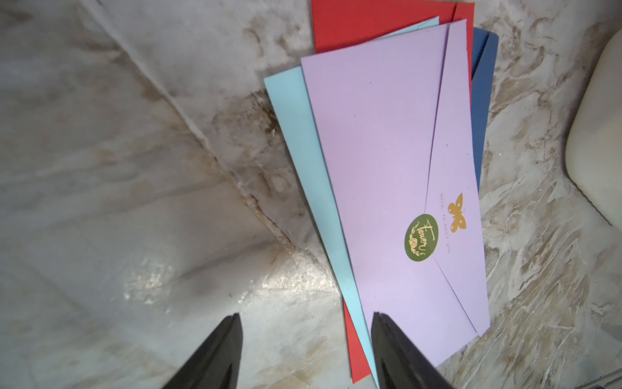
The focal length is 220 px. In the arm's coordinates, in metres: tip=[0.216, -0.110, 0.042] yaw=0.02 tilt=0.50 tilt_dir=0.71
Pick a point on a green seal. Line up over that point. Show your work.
Green seal: pixel (421, 237)
Spot straight below the gripper: (285, 286)
Gap right in the image ≈ 0.101 m
Gap up in the image ≈ 0.015 m
Image right, in the arm's axes = (cos(yaw), sin(yaw)) = (cos(0.02), sin(0.02)) = (1.000, 0.020)
Image up, in the arm's axes = (-sin(yaw), cos(yaw)) = (-0.020, 1.000)
Move = gap right × image right + gap up × image up = 0.101 × (1.000, 0.020) + 0.015 × (-0.020, 1.000) = (0.101, 0.017) m
Goal = tip + move = (0.216, -0.110) + (0.101, 0.017) = (0.317, -0.093) m
Distance to move = √(0.101² + 0.017²) = 0.102 m
Lined up before moving (within 0.02 m)? 0.102 ≥ 0.02, so no
